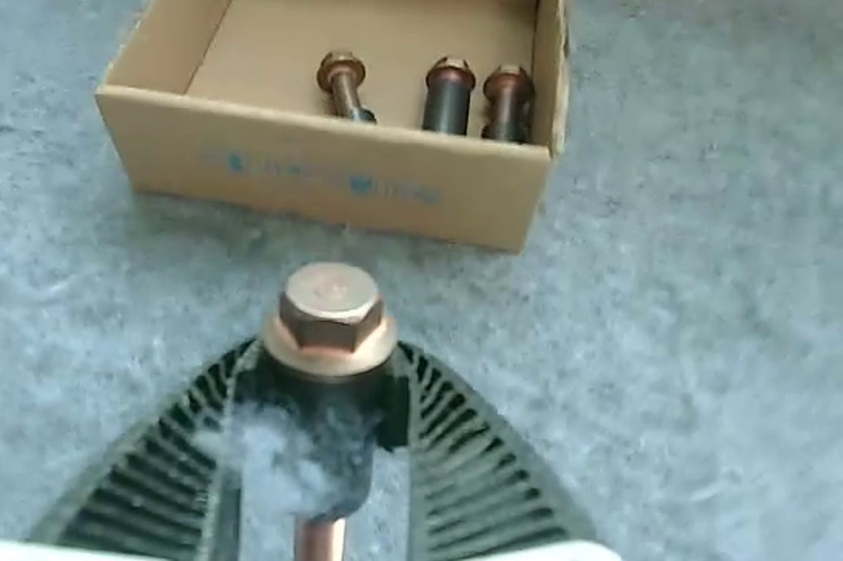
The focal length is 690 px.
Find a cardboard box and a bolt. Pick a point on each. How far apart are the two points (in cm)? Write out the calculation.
Cardboard box: at (321, 178), depth: about 24.2 cm
Bolt: at (330, 312), depth: about 10.4 cm
Offset in the image plane: about 3.0 cm
Depth offset = 24.2 - 10.4 = 13.8 cm
Total distance = sqrt(offset in the image plane^2 + depth offset^2) = sqrt(3.0^2 + 13.8^2) = 14.1 cm
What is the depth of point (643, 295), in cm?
24.5
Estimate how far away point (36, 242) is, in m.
0.260
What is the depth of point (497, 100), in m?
0.280
